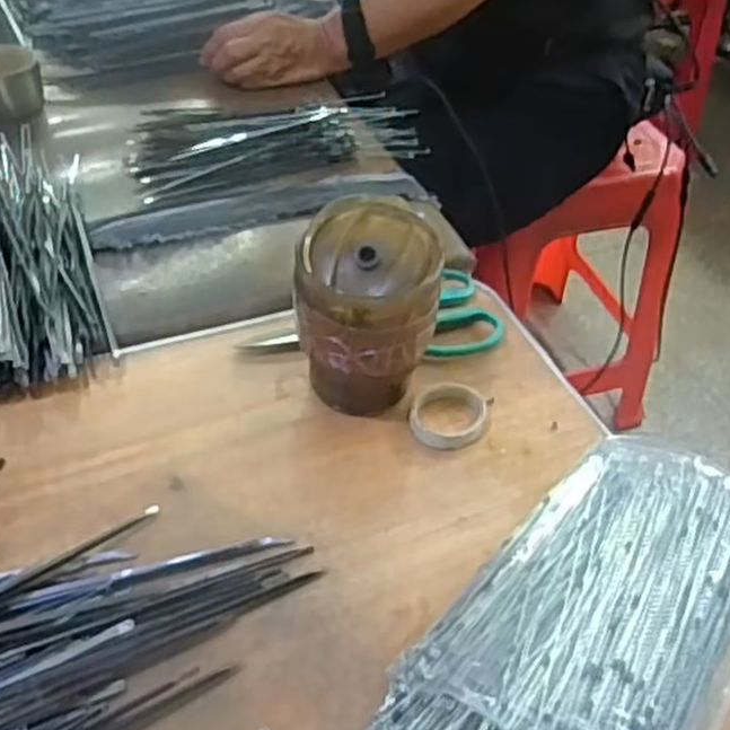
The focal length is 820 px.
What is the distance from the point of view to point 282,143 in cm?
70.1

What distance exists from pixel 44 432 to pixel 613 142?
758 mm

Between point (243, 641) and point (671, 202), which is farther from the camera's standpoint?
point (671, 202)

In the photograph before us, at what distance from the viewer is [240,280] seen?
0.597 m

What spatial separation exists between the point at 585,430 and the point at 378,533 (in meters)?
0.155

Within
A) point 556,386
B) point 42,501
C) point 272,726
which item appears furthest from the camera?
point 556,386

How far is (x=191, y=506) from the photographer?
46.8 cm

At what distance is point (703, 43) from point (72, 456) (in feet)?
6.117

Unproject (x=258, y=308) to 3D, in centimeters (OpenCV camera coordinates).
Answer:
(-7.6, -4.1, 58.7)

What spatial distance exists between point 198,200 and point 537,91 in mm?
457

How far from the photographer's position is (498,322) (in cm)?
58.7

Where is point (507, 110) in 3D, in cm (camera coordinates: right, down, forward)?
(16.0, -28.8, 90.9)

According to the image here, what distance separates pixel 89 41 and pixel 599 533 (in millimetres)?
694

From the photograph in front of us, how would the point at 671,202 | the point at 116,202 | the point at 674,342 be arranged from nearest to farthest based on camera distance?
the point at 116,202
the point at 671,202
the point at 674,342

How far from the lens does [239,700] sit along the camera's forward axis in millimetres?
395

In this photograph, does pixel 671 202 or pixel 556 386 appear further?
pixel 671 202

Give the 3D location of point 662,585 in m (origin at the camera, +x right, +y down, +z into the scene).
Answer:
(0.142, 0.104, 0.401)

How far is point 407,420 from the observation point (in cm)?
52.1

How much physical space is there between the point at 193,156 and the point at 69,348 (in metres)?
0.240

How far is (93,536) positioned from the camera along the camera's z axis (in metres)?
0.450

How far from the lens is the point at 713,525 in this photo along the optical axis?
0.424 m

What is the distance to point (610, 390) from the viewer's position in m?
1.398

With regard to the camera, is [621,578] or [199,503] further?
[199,503]
